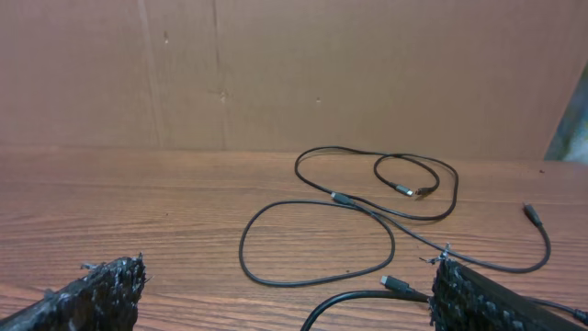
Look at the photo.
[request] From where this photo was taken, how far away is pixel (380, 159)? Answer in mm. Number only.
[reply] 596
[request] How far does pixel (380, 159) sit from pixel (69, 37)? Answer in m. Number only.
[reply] 0.655
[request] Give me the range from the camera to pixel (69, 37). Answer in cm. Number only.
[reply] 57.3
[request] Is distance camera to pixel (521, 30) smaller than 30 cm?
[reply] no
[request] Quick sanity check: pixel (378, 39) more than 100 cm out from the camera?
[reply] no
